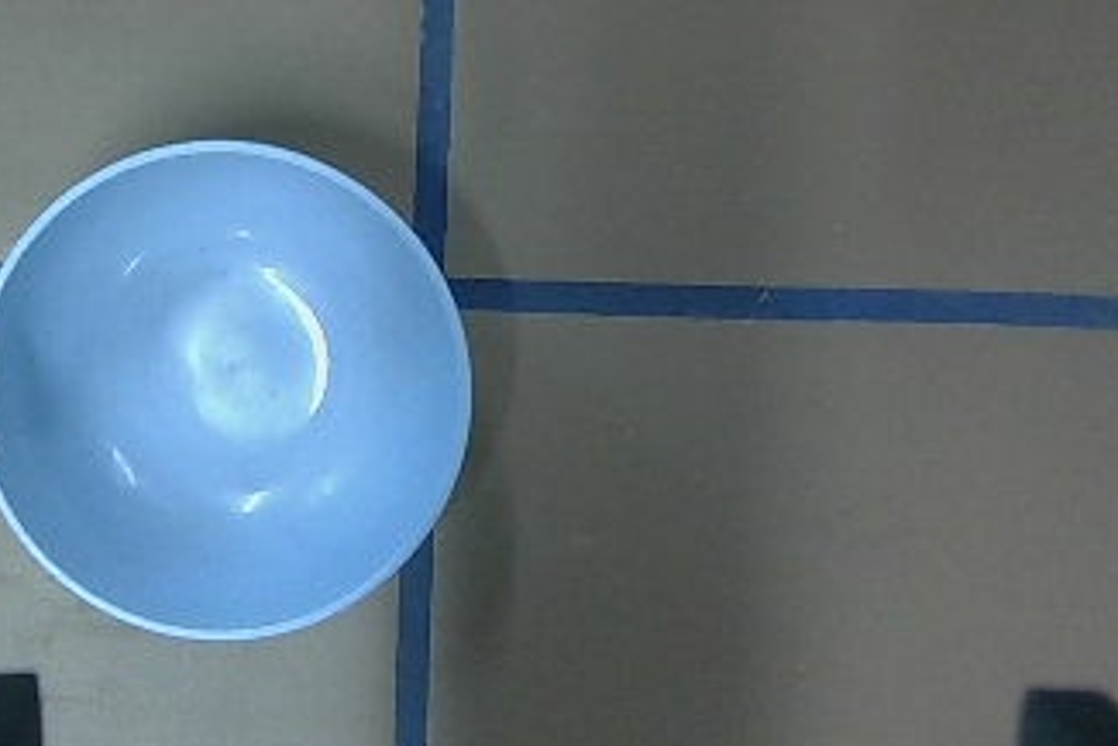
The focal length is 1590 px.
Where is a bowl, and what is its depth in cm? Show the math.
Position in the image: (218, 355)
Edge pixels: (220, 142), (220, 637)
Span in the image = 637 - 142 = 495 px
True span ≈ 13.7 cm
Distance = focal length * true span / span in the image = 1590 * 13.7 / 495 = 44.0 cm
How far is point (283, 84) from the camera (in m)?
0.489
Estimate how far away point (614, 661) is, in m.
0.490
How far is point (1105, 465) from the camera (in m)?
0.481
